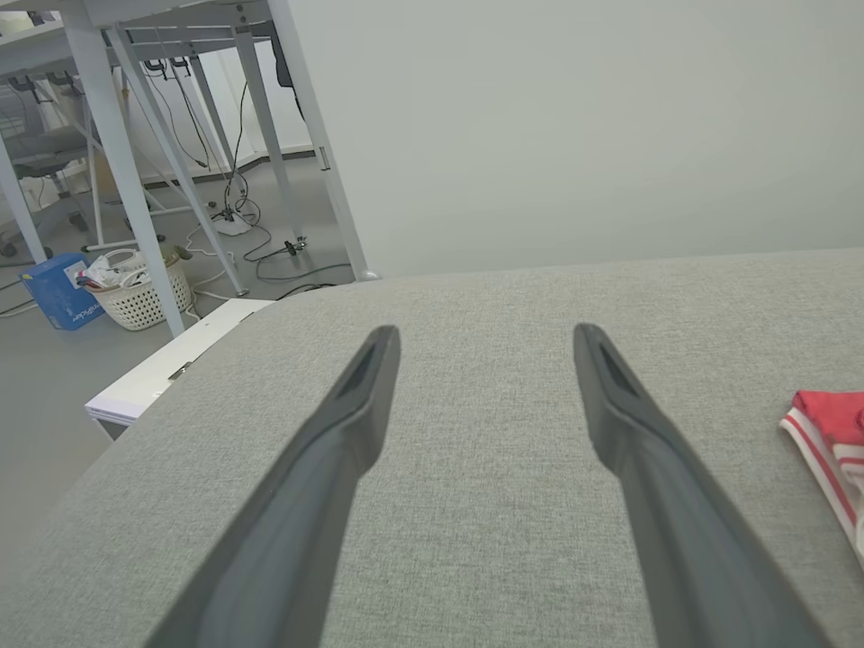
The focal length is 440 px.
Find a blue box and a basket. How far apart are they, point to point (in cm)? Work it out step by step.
Blue box: at (70, 307), depth ≈ 136.0 cm
Basket: at (130, 304), depth ≈ 125.1 cm
Gap across the image ≈ 29.2 cm
Depth gap = 136.0 - 125.1 = 10.9 cm
Distance = sqrt(gap across the image^2 + depth gap^2) = sqrt(29.2^2 + 10.9^2) = 31.2 cm
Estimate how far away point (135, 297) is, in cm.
124.3
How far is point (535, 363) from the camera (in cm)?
30.3
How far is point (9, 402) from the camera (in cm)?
114.2
